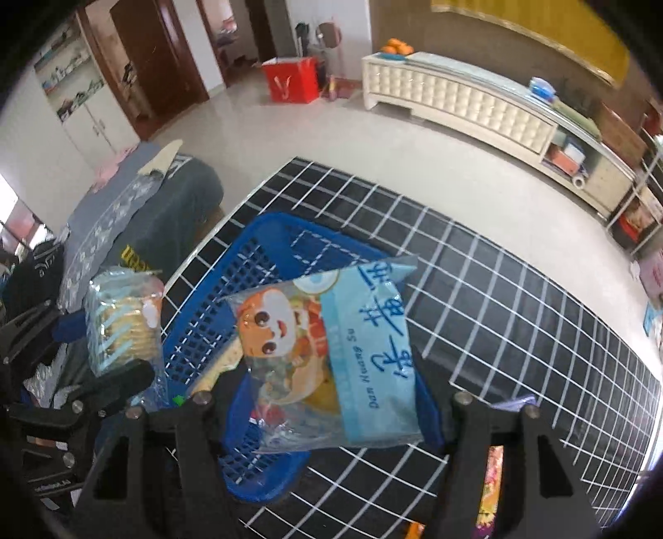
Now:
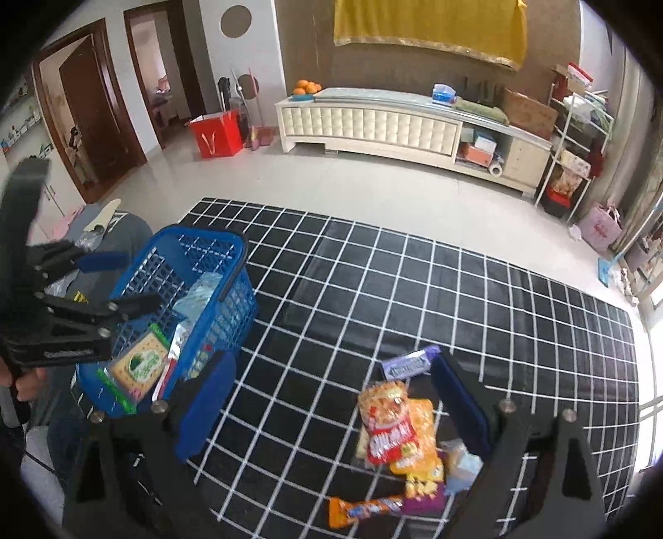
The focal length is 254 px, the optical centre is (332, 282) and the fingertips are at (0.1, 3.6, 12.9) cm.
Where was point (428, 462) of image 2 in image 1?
[493, 497]
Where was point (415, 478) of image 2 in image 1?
[483, 510]
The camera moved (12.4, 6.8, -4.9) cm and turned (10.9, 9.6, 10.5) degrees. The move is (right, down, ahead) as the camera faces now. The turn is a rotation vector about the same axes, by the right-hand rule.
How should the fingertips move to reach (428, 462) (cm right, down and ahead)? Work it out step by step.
Match in image 1: (493, 497)
Lens distortion: too large to triangulate
Depth by eye ~ 21.7 cm
Right of the camera ~ 10.8 cm
Down from the camera ~ 20.1 cm
From the fingertips = (right, down, depth) - fingertips = (10.8, 20.1, 21.7) - (0.1, 3.6, 12.9) = (10.7, 16.5, 8.8) cm
Between the fingers? no
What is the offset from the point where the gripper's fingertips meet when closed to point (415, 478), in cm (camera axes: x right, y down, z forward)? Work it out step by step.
Match in image 1: (483, 510)
Lens distortion: too large to triangulate
Depth by eye ~ 20.1 cm
Right of the camera ~ 9.0 cm
Down from the camera ~ 21.1 cm
From the fingertips = (right, down, depth) - fingertips = (9.0, 21.1, 20.1) - (0.1, 3.6, 12.9) = (8.9, 17.5, 7.2) cm
Between the fingers? no
